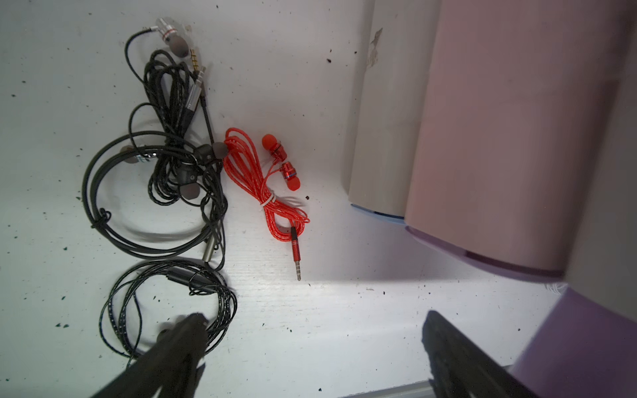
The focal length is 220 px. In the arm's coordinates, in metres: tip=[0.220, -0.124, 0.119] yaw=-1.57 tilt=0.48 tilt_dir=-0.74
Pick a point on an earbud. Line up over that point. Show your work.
Earbud: at (270, 144)
Where the gripper would land: (273, 241)
Gap right in the image ~ -0.001 m
Gap up in the image ~ 0.079 m
Image right, in the arm's axes = (cos(yaw), sin(yaw)) = (cos(-1.57), sin(-1.57)) = (0.001, -1.000)
Image up, in the arm's axes = (-sin(yaw), cos(yaw)) = (1.000, 0.001)
Move = gap right * image right + gap up * image up = -0.001 * (0.001, -1.000) + 0.079 * (1.000, 0.001) = (0.079, 0.001) m
Target = tip + move = (0.220, -0.124) + (0.079, 0.001) = (0.299, -0.123) m
Length of the move = sqrt(0.079**2 + 0.001**2) = 0.079 m
Lined up before moving (within 0.02 m)? 0.079 >= 0.02, so no
